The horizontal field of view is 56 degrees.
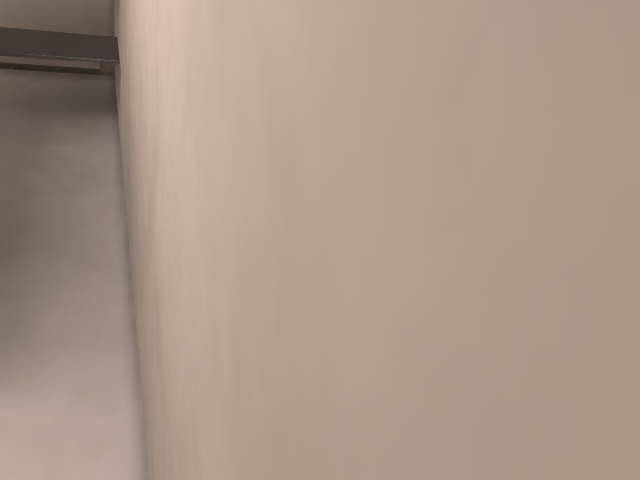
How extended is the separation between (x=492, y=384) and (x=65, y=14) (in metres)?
3.475

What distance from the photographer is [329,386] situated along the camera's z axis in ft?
0.722

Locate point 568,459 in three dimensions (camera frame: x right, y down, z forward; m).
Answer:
(0.044, 0.039, 0.106)

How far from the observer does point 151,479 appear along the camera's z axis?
1.182 metres

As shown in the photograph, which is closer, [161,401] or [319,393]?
[319,393]

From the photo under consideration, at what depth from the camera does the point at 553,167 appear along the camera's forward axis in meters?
0.108

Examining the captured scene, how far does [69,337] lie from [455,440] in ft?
5.220

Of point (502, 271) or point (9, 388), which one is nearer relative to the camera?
point (502, 271)

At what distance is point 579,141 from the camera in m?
0.102

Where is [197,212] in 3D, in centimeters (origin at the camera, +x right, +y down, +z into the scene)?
(-10.6, -2.4, 51.9)

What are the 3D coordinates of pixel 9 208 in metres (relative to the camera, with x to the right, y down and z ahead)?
(-1.054, -0.107, 2.030)

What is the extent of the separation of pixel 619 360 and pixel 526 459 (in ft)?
0.109

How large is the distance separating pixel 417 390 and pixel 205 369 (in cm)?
36.7

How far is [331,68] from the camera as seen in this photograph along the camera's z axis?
211 mm

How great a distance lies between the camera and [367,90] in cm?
18.3

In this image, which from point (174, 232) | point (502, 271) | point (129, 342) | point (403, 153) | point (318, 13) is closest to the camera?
point (502, 271)

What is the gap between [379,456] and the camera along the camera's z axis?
181 millimetres

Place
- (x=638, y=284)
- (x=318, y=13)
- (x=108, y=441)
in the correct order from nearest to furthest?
(x=638, y=284)
(x=318, y=13)
(x=108, y=441)

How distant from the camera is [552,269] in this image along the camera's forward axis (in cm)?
10.9

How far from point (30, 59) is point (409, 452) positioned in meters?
3.466

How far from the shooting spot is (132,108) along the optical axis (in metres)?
1.542

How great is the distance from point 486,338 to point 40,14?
137.10 inches
